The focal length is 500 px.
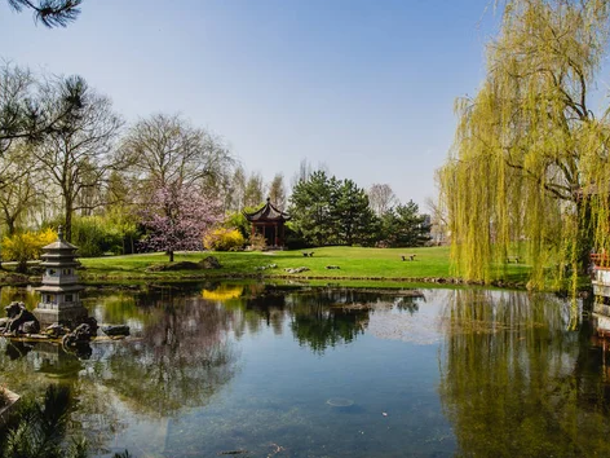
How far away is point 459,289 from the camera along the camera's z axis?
62.8 feet

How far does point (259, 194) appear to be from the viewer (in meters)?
55.4

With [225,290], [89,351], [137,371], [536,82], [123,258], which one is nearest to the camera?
[137,371]

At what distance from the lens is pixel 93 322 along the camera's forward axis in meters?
11.0

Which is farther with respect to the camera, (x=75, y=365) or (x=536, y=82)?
(x=536, y=82)

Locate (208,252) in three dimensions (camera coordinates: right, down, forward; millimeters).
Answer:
(-5948, 1471, 31018)

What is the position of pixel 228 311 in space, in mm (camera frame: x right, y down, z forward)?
(-2168, 2316, 14195)

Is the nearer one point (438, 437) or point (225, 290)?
point (438, 437)

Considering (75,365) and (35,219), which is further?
(35,219)

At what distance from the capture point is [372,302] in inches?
634

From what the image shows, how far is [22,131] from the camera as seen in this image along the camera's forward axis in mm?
4226

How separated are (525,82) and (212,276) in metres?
16.0

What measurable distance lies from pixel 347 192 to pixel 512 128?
24705 mm

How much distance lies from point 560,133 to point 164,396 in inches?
404

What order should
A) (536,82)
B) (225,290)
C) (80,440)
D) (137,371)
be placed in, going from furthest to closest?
(225,290)
(536,82)
(137,371)
(80,440)

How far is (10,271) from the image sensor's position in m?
21.2

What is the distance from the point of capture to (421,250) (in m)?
33.6

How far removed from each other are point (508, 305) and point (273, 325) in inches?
289

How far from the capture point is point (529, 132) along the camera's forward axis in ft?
41.1

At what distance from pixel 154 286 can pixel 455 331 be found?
1284 cm

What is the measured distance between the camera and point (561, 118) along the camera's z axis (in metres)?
11.4

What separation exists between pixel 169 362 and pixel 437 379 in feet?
14.7

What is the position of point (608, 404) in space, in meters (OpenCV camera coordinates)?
(4.01, 2.31, 6.58)
